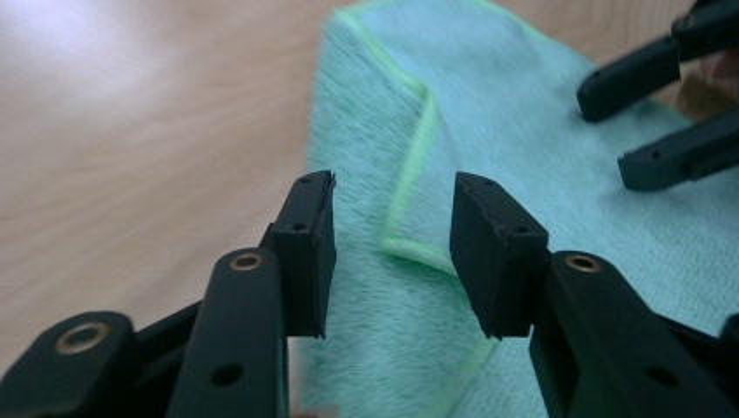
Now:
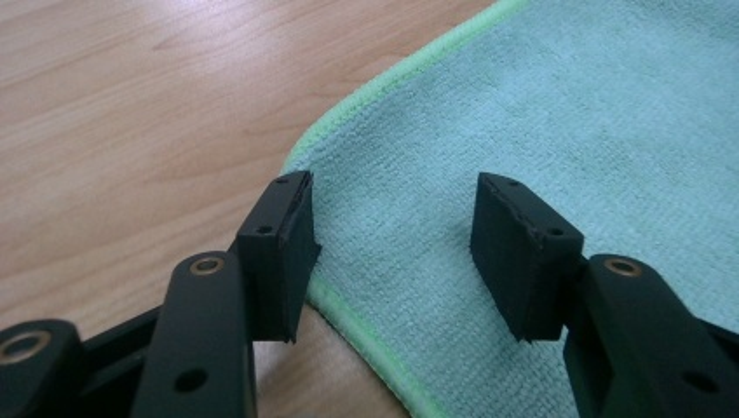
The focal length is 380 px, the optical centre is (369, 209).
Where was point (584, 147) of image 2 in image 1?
hidden
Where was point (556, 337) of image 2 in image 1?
on the gripper
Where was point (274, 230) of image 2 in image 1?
on the gripper
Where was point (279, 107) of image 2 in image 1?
[29, 190]
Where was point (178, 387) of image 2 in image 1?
on the gripper
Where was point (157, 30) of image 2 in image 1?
out of view
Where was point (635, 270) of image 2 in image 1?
on the gripper
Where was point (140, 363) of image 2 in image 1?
on the gripper
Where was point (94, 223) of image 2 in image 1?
out of view
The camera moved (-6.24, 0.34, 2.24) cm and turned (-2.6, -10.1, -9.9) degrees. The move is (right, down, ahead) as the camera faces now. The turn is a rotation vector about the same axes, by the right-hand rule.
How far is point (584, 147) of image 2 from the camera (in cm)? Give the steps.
Same point in image 1: hidden, so can't triangulate
Depth by eye ≈ 11.7 cm
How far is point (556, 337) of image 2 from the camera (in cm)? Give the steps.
Same point in image 1: it moves with the camera, so can't triangulate
Depth by eye ≈ 7.7 cm
